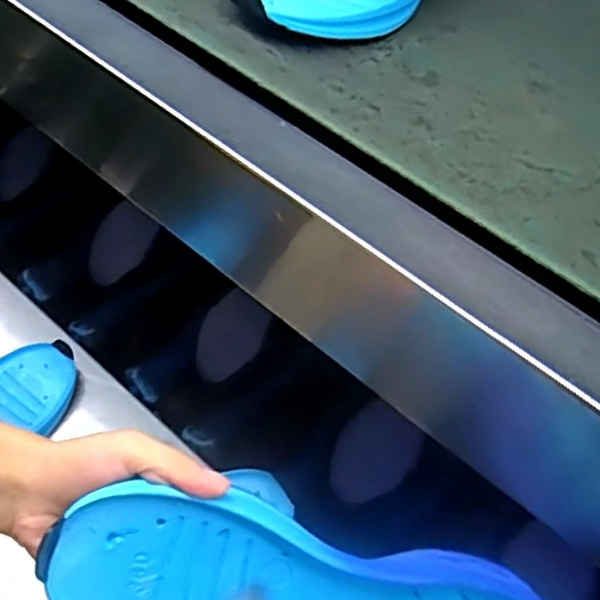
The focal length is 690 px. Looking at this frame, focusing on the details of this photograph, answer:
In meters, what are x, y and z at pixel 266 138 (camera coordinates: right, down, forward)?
(-0.019, -0.084, 0.356)

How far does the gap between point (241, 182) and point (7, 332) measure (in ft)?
0.99

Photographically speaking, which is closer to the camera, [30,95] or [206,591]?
[206,591]

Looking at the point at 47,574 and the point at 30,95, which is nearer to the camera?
the point at 47,574

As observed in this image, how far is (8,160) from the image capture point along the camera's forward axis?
32.68 inches

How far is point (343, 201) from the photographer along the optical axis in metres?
0.34

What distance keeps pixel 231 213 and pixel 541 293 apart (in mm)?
474

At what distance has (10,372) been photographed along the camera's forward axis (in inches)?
25.44

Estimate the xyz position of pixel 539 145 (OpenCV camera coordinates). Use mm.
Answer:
(125, -85, 402)

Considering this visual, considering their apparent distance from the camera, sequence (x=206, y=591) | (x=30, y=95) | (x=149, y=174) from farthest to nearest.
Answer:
(x=149, y=174), (x=30, y=95), (x=206, y=591)

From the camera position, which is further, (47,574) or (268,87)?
(268,87)

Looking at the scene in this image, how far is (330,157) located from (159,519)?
0.20 meters

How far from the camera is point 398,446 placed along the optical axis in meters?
0.72

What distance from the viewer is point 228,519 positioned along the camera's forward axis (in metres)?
0.33

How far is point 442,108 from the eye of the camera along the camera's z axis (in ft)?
1.33

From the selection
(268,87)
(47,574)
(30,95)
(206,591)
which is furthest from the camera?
(30,95)

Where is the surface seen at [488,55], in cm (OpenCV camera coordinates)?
(11.0, -14.9, 44.1)

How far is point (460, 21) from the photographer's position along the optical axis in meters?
0.45

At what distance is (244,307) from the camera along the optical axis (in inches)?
30.55

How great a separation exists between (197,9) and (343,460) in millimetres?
477

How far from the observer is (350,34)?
1.356 ft

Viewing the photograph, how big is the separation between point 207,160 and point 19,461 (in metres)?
0.48
